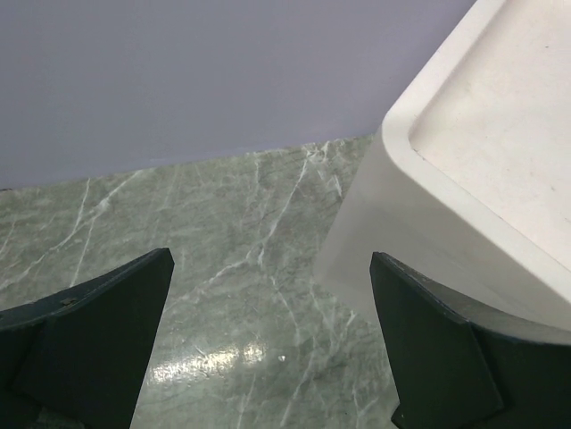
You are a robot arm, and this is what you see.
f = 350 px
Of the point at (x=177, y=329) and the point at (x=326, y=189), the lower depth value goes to the point at (x=177, y=329).
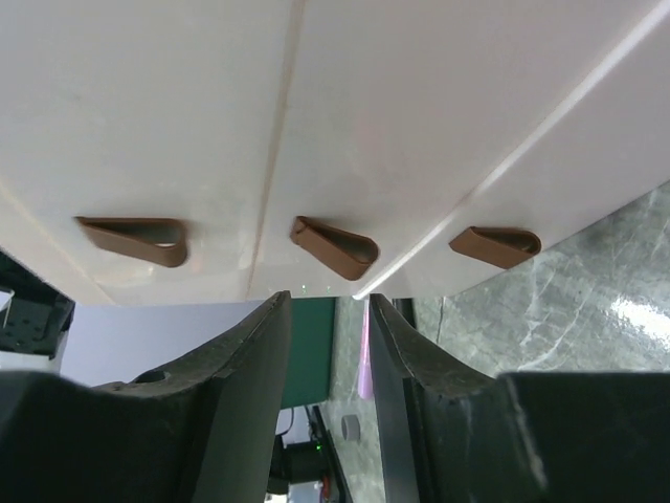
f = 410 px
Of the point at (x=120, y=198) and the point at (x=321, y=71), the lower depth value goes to the point at (x=321, y=71).
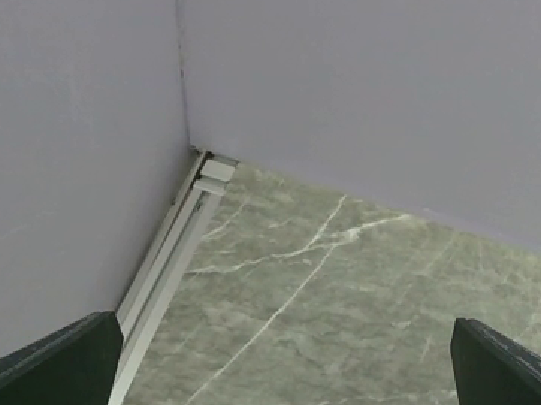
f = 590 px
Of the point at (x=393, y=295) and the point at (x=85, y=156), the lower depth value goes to the point at (x=85, y=156).
